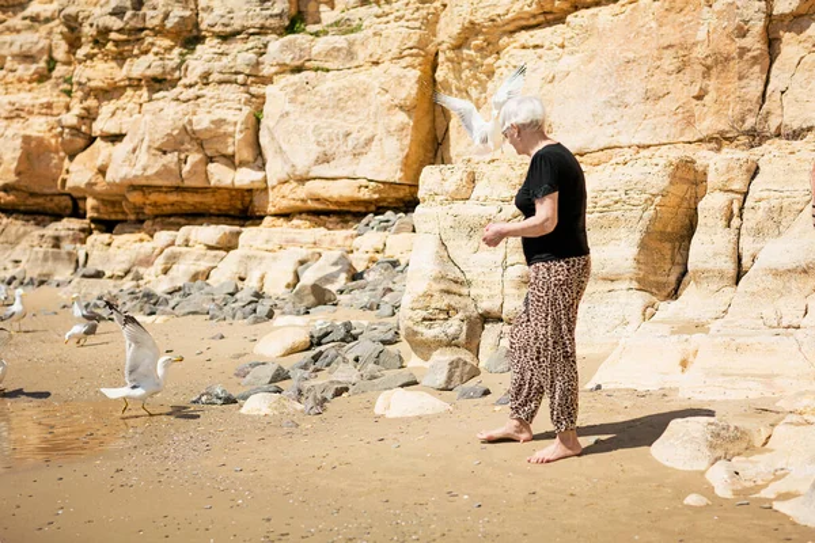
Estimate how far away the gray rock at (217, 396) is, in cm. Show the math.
Edges: (191, 400), (237, 401)
Physical size ≈ 37.2 cm
Apparent size = √((237 − 191)² + (401 − 400)²) = 46 px
Focal length ≈ 820 px
Depth = focal length × physical size ÷ apparent size = 820 × 37.2 ÷ 46 = 663.1 cm
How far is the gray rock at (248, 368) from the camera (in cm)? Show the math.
Edges: (236, 377), (263, 361)
Physical size ≈ 29.8 cm
Apparent size = √((263 − 236)² + (377 − 361)²) = 31 px
Depth = focal length × physical size ÷ apparent size = 820 × 29.8 ÷ 31 = 788.3 cm
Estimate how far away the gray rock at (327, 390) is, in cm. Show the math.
Edges: (303, 390), (348, 390)
Physical size ≈ 34.9 cm
Apparent size = 348 − 303 = 45 px
Depth = focal length × physical size ÷ apparent size = 820 × 34.9 ÷ 45 = 636.0 cm
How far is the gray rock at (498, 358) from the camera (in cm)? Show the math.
Edges: (498, 346), (498, 373)
Physical size ≈ 20.8 cm
Apparent size = 373 − 346 = 27 px
Depth = focal length × physical size ÷ apparent size = 820 × 20.8 ÷ 27 = 631.7 cm
